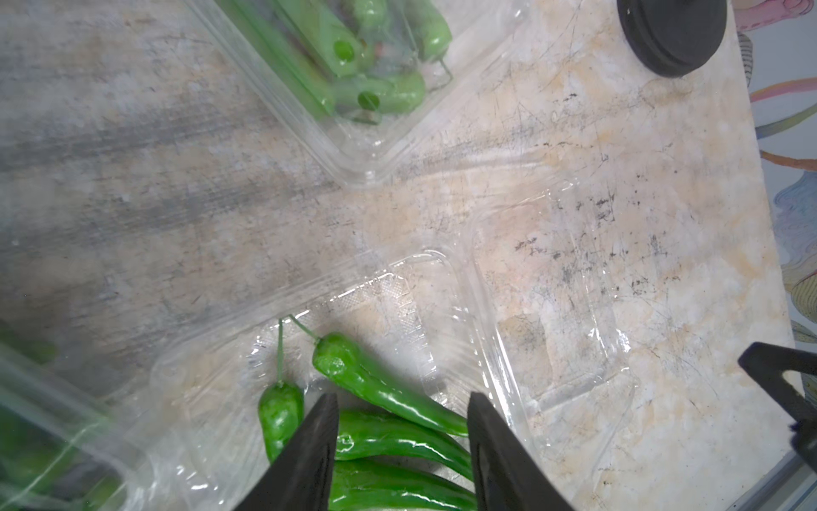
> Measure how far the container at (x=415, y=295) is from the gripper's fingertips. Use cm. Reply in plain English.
The gap between the jaw tips and the container at (x=415, y=295) is about 9.1 cm.
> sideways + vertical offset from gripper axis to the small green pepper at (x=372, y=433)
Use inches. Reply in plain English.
Aligning the claw with the small green pepper at (x=372, y=433) in the gripper frame takes 0.7 in left and 2.4 in down.
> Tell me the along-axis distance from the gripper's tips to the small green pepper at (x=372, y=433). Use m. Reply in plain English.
Only counting the approach direction, the small green pepper at (x=372, y=433) is forward of the fingertip plane by 0.031 m.
